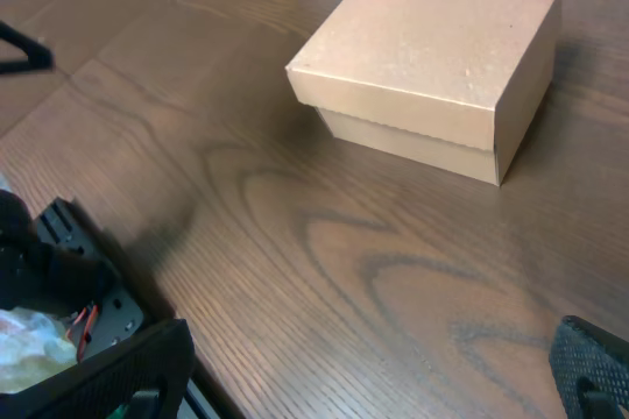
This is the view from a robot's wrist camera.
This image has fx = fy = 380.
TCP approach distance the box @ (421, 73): 228 mm
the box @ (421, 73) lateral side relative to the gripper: Right
